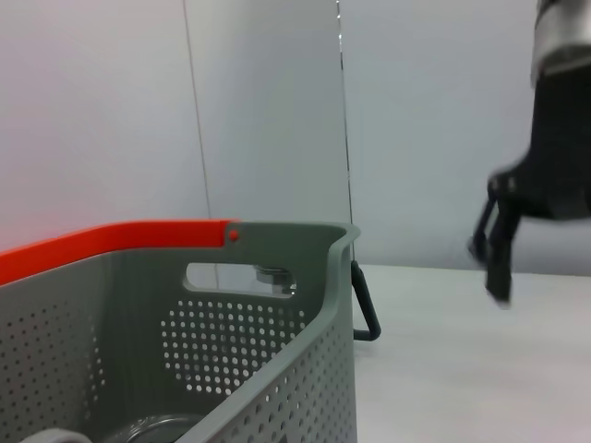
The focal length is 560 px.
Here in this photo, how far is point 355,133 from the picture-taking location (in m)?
0.970

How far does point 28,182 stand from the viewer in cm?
45.8

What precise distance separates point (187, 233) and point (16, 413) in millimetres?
190

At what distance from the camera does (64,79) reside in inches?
19.11

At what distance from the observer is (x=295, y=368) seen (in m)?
0.302

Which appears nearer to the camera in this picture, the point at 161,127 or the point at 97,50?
the point at 97,50

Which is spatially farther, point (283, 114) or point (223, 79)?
point (283, 114)

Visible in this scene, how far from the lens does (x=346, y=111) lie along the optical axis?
3.175 ft

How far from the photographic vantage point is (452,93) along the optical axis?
891mm

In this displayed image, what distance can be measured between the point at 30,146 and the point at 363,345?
0.408 meters

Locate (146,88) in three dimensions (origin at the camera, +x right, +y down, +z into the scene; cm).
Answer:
(-14.3, -13.9, 56.9)

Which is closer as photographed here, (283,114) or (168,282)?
(168,282)

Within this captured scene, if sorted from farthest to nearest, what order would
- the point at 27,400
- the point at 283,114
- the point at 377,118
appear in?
1. the point at 377,118
2. the point at 283,114
3. the point at 27,400

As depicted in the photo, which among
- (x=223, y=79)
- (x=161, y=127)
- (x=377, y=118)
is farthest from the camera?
(x=377, y=118)

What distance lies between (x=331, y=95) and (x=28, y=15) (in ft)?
1.832

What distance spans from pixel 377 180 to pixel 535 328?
15.35 inches

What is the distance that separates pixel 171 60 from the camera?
1.974 ft

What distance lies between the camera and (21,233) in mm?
452

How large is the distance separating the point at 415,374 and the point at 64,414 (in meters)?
0.333

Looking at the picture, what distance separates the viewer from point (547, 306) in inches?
28.43

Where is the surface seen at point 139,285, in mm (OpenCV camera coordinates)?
(-134, 54, 508)

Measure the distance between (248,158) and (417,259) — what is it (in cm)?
39.5

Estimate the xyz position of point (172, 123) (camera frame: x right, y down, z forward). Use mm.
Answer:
(-125, -110, 603)
